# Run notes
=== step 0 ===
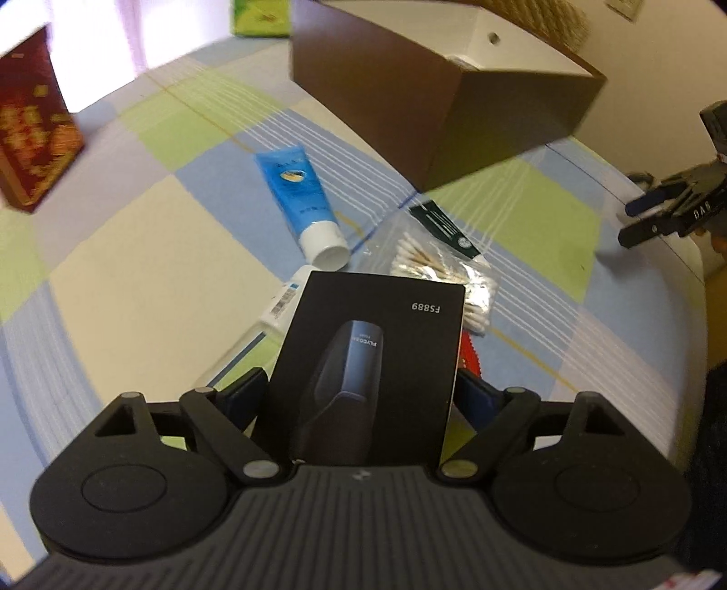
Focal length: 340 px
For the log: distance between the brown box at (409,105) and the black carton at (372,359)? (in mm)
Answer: ~196 mm.
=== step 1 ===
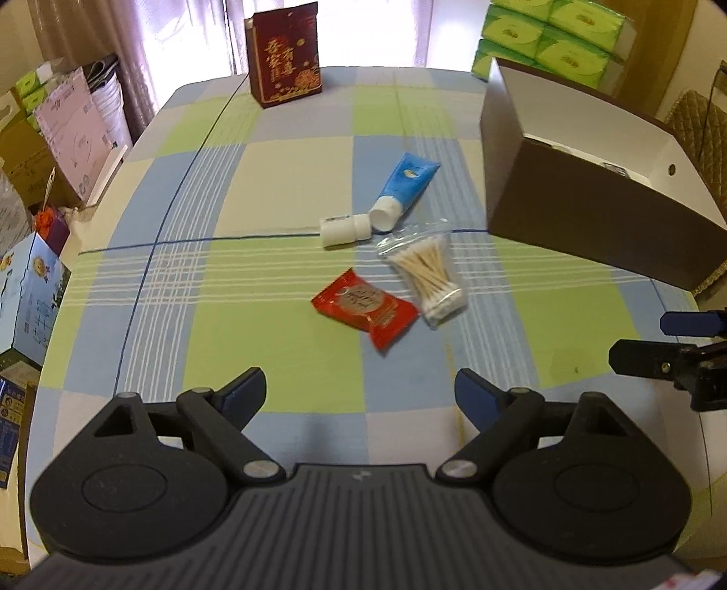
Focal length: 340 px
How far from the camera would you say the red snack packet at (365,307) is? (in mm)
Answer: ~258 mm.
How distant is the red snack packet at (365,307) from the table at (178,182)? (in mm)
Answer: ~302 mm.
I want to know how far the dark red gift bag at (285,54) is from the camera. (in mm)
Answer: ~390 mm.
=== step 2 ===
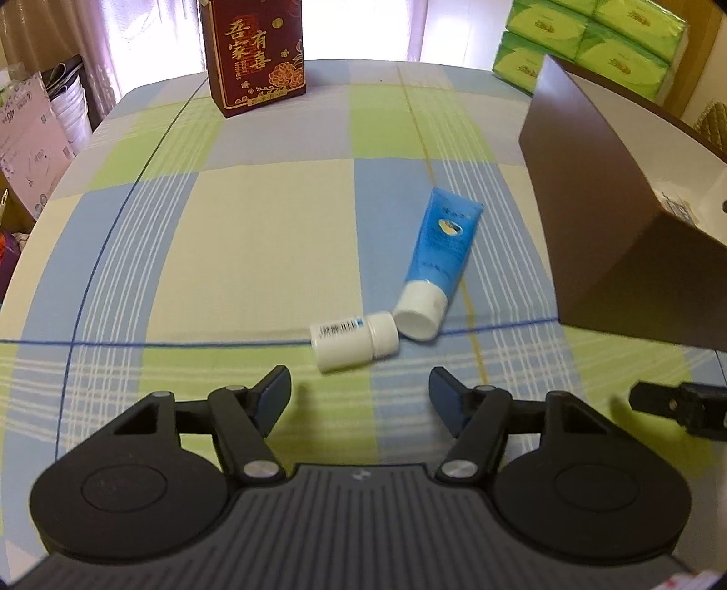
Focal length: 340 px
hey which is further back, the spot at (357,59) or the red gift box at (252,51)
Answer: The spot at (357,59).
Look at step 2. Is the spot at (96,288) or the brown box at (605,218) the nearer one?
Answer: The brown box at (605,218).
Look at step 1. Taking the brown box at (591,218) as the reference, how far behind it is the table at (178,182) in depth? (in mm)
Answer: ~96 mm.
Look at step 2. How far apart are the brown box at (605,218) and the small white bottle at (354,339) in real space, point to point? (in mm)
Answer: ~168 mm.
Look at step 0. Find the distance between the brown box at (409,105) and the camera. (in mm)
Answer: ~228 mm.
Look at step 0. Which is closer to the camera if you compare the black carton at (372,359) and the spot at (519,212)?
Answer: The black carton at (372,359).
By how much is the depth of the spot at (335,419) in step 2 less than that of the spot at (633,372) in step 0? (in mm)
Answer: 39 mm.
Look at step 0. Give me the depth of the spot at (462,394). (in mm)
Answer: ~127 mm.
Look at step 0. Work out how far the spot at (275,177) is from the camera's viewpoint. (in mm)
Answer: ~246 mm.
